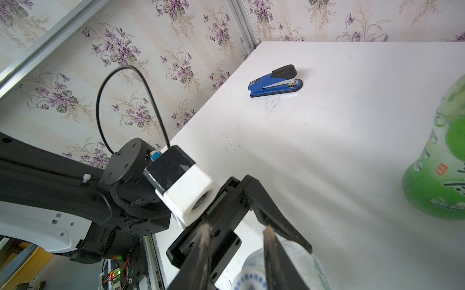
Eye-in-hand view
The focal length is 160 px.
Q: If the camera were centred on the blue stapler and should pan to centre the green bottle near 423,191, which pan direction would be an error, left or right?
A: Left
Q: Suppose two grippers wait at opposite side edges of the image. Which one, right or left, has the shorter reach to the green bottle near 423,191?
A: Right
Q: To get the green bottle near 423,191 sharp after focusing on the blue stapler, would the focus have to move closer in?
A: Yes
Q: Sideways bump of the blue stapler with the gripper: trailing edge is left or right, camera view?
A: Left
